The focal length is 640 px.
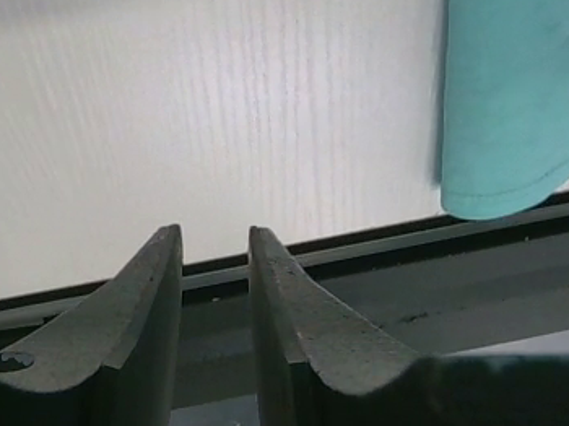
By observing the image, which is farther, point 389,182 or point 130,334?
point 389,182

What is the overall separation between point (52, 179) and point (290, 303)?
0.203 m

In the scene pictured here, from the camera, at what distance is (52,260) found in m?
0.315

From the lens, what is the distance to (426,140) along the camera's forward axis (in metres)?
0.309

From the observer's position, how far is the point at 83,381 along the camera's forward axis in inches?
2.48

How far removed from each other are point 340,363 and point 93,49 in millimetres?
187

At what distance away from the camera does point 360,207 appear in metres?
0.338

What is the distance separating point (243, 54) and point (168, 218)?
0.101 meters

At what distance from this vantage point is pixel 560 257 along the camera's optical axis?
1.383 feet

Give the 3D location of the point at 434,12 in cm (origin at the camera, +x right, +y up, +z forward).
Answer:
(5.8, 7.9, 25.0)

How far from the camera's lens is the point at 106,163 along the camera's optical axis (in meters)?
0.272

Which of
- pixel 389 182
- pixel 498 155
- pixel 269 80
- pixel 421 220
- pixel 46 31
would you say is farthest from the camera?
pixel 421 220

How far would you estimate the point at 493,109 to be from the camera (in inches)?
10.91

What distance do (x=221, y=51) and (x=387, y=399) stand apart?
213 mm

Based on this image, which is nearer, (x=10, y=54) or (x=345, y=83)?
(x=10, y=54)

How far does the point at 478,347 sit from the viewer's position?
19.35 inches

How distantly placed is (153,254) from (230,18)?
13.5 centimetres

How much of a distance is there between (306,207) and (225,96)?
0.089 meters

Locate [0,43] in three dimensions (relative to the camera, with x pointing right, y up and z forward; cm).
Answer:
(-10.1, 6.0, 21.4)

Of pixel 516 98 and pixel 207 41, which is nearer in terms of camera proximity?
pixel 207 41

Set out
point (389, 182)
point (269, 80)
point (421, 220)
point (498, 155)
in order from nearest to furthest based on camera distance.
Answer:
point (269, 80) → point (498, 155) → point (389, 182) → point (421, 220)

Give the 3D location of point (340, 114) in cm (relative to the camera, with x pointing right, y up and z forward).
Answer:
(2.4, 4.3, 28.2)

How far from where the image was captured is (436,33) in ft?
0.849
